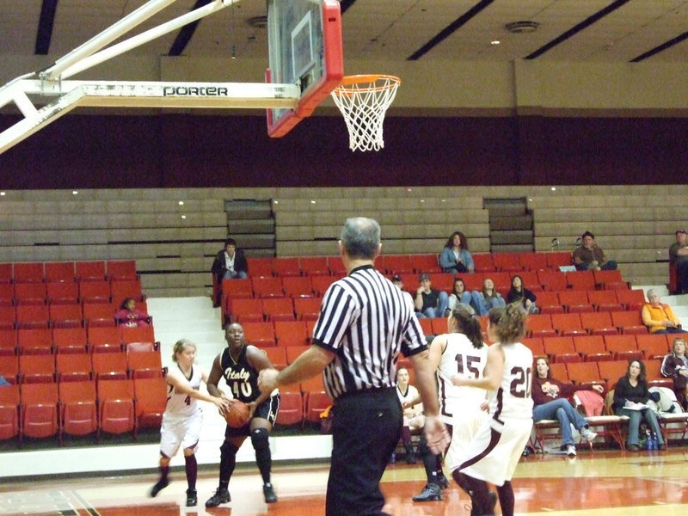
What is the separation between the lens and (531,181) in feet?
73.1

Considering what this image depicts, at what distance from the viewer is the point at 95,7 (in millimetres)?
16734

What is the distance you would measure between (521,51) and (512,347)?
15422 mm

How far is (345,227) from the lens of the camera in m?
4.46

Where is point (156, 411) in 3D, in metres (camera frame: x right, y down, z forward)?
(-2.34, 1.91, 12.81)

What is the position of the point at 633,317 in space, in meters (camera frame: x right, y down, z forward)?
(4.65, 0.96, 16.53)

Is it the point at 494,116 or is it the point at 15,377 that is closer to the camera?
the point at 15,377

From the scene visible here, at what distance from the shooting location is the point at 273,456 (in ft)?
42.2

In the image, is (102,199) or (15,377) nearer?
(15,377)

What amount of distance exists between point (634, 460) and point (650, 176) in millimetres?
11988

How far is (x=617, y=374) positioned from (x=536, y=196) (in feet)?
23.1

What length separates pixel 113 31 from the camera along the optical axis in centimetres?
769

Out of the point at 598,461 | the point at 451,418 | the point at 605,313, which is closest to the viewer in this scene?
the point at 451,418

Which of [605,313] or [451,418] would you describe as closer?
[451,418]

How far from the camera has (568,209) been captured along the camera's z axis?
69.1 feet

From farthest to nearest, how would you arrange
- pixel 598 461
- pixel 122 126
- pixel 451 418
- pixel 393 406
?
pixel 122 126 > pixel 598 461 > pixel 451 418 > pixel 393 406

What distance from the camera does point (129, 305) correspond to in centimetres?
1515

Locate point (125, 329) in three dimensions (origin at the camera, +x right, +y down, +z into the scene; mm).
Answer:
(-3089, 1017, 14562)

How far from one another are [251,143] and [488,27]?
5414 mm

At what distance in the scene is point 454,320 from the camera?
7.66 m

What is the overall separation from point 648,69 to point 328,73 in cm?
1654

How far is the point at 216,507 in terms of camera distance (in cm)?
895

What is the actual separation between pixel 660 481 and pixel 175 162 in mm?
13208
